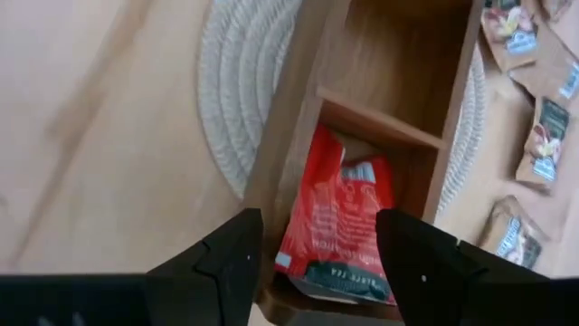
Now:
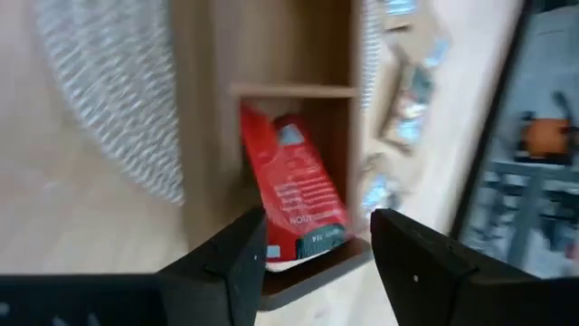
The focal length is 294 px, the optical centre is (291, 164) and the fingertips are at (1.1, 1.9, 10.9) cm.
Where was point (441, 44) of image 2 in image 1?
[571, 73]
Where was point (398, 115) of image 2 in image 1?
[531, 153]
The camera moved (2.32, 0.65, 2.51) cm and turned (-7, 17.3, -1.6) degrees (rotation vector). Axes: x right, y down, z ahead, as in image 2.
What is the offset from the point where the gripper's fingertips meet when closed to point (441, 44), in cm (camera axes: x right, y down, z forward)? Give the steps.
In image 1: (571, 73)
Lens distortion: small
Without the rotation = (571, 73) rotated by (7, -17.3, 1.6) degrees = (445, 60)
Parallax in y = 60 − 44 = 16 px
Pixels from centre = 60 − 164 = -104 px
Depth = (focal length × move down − pixels from centre × move ahead) ÷ parallax = (294 × 0.65 − (-104) × 2.51) ÷ 16 = (191.1 − (-261.04)) ÷ 16 = 452.14 ÷ 16 = 28.3 cm
Right of the camera ≈ 14.7 cm
Down from the camera ≈ -11.6 cm
Offset = (right, down, depth) − fingertips = (14.7, -11.6, 28.3) − (1.1, 1.9, 10.9) = (13.6, -13.5, 17.4) cm
Would closing now pinch that exact spot? no
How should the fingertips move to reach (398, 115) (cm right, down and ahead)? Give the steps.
In image 1: (531, 153)
Lens distortion: small, but the shift is too small to rely on once the turn is undone
Depth by eye ≈ 25.5 cm
Right of the camera = (x − centre x) × depth ÷ focal length = (398 − 291) × 25.5 ÷ 294 = 9.3 cm
Down from the camera = (y − centre y) × depth ÷ focal length = (115 − 164) × 25.5 ÷ 294 = -4.2 cm
Offset = (right, down, depth) − fingertips = (9.3, -4.2, 25.5) − (1.1, 1.9, 10.9) = (8.2, -6.1, 14.6) cm
Would closing now pinch that exact spot? no
